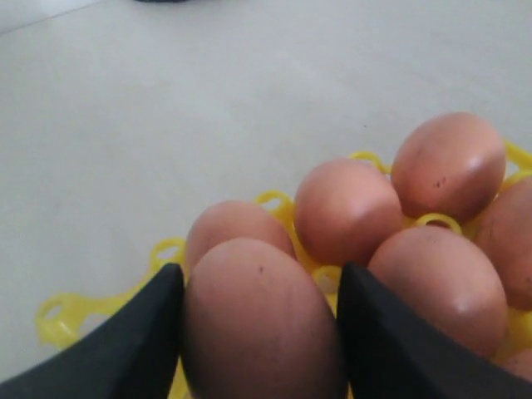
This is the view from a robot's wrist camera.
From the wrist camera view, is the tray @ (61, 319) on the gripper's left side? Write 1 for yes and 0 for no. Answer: 1
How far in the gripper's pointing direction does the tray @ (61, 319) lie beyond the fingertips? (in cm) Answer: approx. 3.0 centimeters
